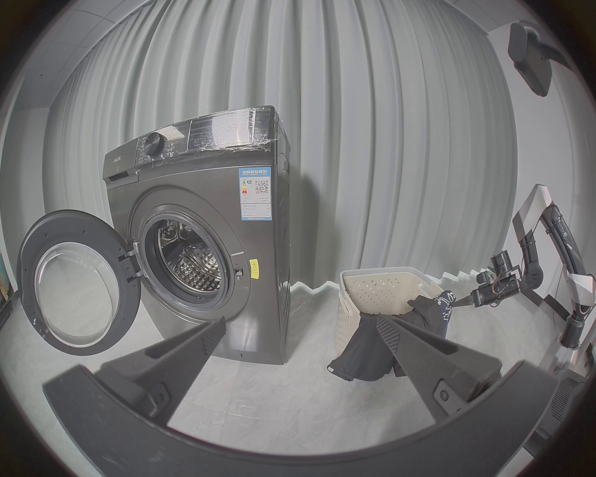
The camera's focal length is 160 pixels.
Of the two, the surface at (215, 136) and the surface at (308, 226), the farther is the surface at (308, 226).
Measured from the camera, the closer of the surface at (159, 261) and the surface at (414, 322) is the surface at (414, 322).
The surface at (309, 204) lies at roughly 34.3in from the camera.
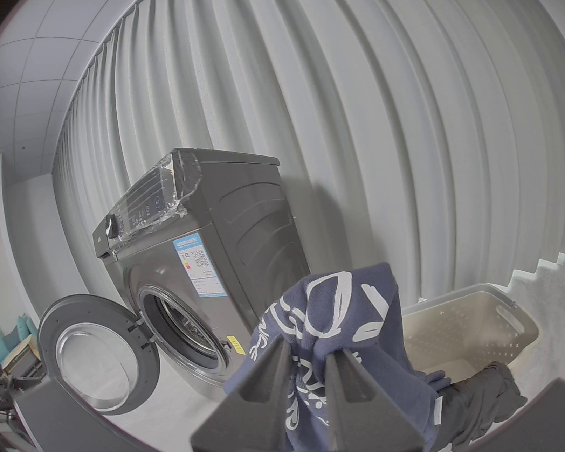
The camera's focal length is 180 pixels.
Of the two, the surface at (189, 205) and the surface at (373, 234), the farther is the surface at (373, 234).
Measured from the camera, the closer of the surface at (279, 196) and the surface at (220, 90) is the surface at (279, 196).
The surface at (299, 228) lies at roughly 29.6in from the camera.
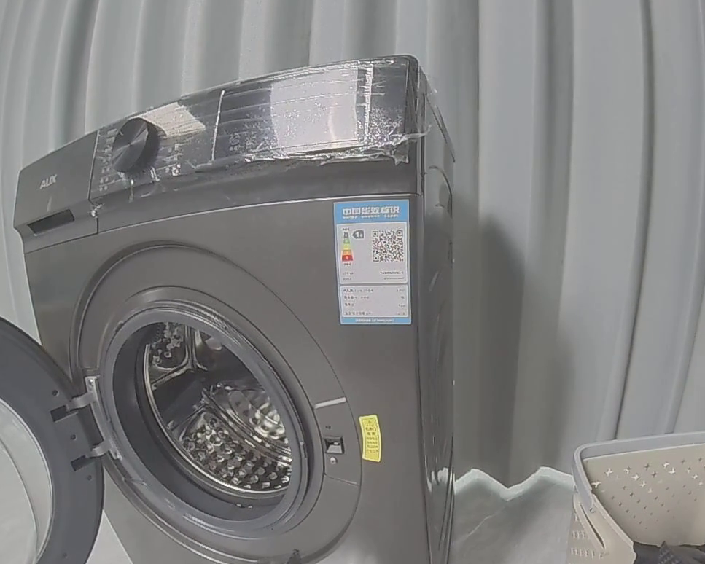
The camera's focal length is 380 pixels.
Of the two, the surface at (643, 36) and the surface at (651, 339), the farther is the surface at (651, 339).
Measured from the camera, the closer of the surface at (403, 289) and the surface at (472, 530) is the surface at (403, 289).
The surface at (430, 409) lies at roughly 15.4in from the camera.
